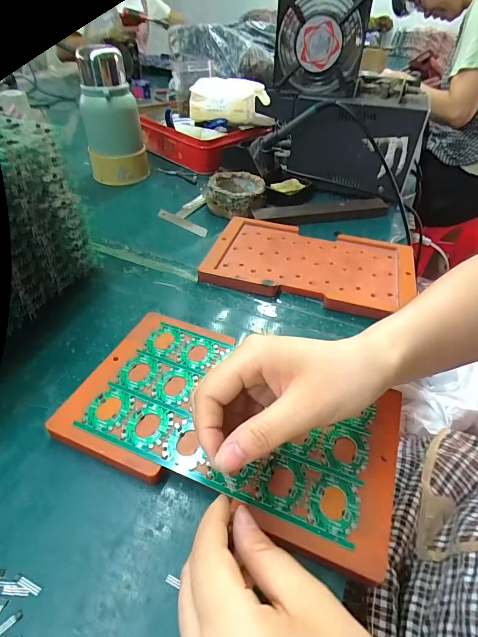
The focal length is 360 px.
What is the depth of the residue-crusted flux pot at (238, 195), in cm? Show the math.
Edge pixels: (203, 195), (265, 195)
Actual size ≈ 9.6 cm
Size in the image = 265 - 203 = 62 px
Depth = focal length * actual size / size in the image = 360 * 9.6 / 62 = 55.7 cm
